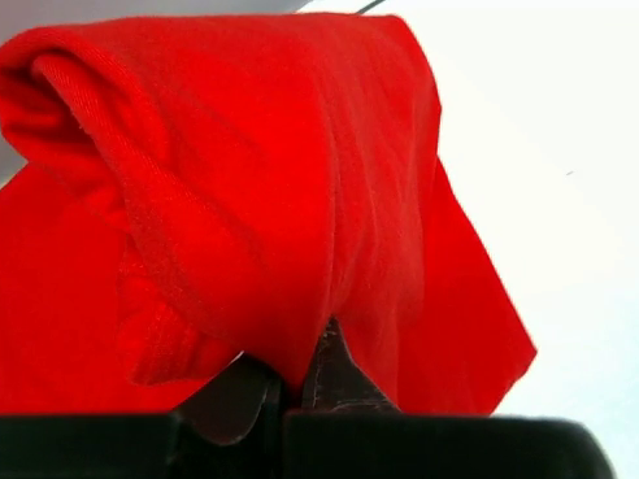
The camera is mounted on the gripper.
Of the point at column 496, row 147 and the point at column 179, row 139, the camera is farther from the point at column 496, row 147.
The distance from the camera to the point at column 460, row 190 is 13.4 inches.
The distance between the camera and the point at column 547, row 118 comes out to 13.5 inches.
